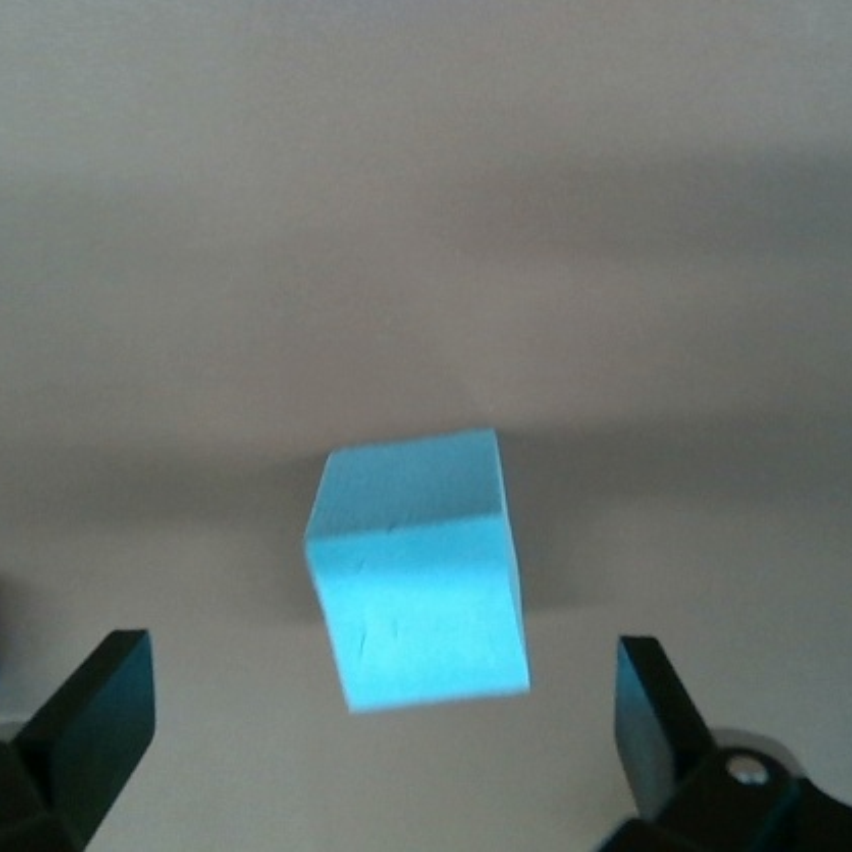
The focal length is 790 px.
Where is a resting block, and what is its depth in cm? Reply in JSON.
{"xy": [408, 530], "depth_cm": 22.2}
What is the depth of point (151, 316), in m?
0.260
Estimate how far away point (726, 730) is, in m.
0.320
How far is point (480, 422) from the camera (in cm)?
27.4
